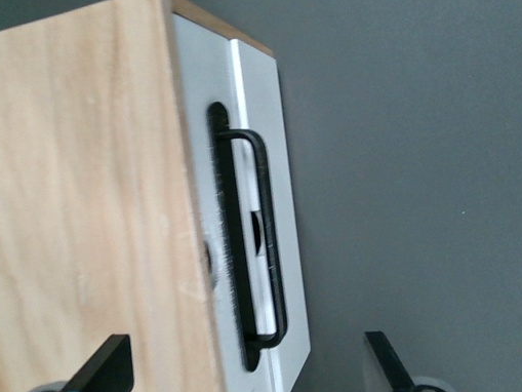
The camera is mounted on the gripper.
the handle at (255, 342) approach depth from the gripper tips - 14.1 centimeters.
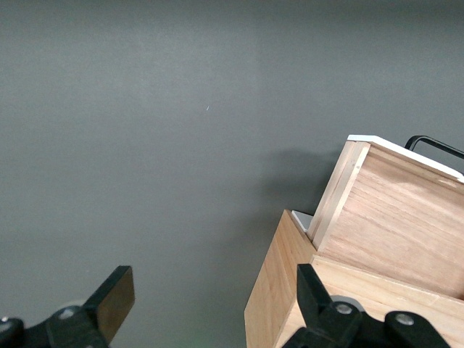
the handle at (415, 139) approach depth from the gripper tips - 25.8 centimeters.
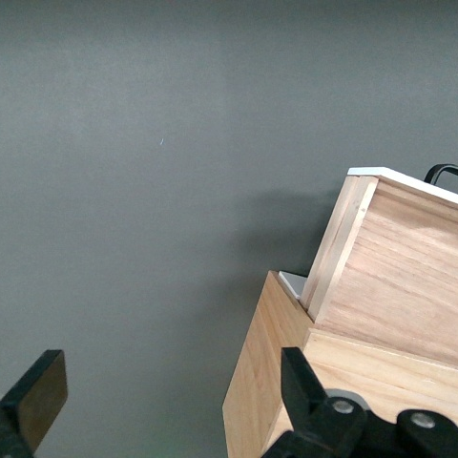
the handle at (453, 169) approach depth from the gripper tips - 25.3 centimeters.
